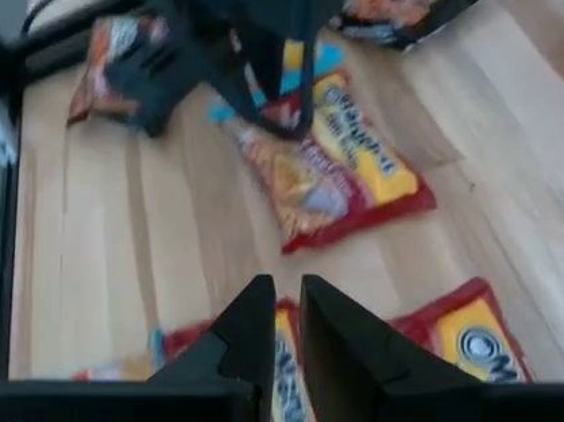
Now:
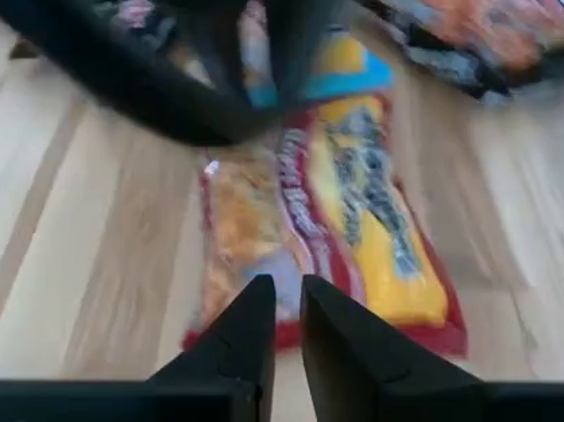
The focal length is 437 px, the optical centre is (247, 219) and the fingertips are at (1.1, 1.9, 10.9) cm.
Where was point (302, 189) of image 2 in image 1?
[316, 146]
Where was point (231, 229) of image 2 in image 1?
[284, 182]
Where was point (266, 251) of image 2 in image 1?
[309, 187]
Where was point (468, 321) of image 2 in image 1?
[432, 187]
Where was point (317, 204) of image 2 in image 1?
[327, 152]
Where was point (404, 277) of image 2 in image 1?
[389, 176]
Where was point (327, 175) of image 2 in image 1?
[326, 135]
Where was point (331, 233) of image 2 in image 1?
[341, 166]
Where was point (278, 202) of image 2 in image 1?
[304, 159]
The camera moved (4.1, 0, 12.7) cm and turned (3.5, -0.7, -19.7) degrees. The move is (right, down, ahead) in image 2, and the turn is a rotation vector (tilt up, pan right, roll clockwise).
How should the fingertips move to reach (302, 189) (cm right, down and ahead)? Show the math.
In image 1: (316, 146)
Lens distortion: small
Corrected for the turn = (316, 146) rotated by (-3.5, 0.7, 19.7) degrees = (337, 201)
Disparity in x = 337 - 302 = 35 px
Pixels from centre = 337 - 247 = 90 px
Depth = (focal length * move right - pixels from centre * move ahead) / disparity = (437 * 4.1 - 90 * 12.7) / 35 = (1791.7 - 1143) / 35 = 648.7 / 35 = 18.5 cm
Right of the camera = (x - centre x) * depth / focal length = (302 - 247) * 18.5 / 437 = 2.3 cm
Down from the camera = (y - centre y) * depth / focal length = (189 - 219) * 18.5 / 437 = -1.3 cm
From the fingertips = (right, down, depth) - fingertips = (2.3, -1.3, 18.5) - (1.1, 1.9, 10.9) = (1.2, -3.2, 7.6) cm
Between the fingers? no
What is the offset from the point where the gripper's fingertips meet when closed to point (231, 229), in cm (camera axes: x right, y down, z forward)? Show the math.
In image 1: (284, 182)
Lens distortion: small
Corrected for the turn = (284, 182) rotated by (-3.5, 0.7, 19.7) degrees = (295, 224)
Disparity in x = 295 - 231 = 64 px
Pixels from centre = 295 - 247 = 48 px
Depth = (focal length * move right - pixels from centre * move ahead) / disparity = (437 * 4.1 - 48 * 12.7) / 64 = (1791.7 - 609.6) / 64 = 1182.1 / 64 = 18.5 cm
Right of the camera = (x - centre x) * depth / focal length = (231 - 247) * 18.5 / 437 = -0.7 cm
Down from the camera = (y - centre y) * depth / focal length = (229 - 219) * 18.5 / 437 = 0.4 cm
From the fingertips = (right, down, depth) - fingertips = (-0.7, 0.4, 18.5) - (1.1, 1.9, 10.9) = (-1.8, -1.5, 7.6) cm
Between the fingers? no
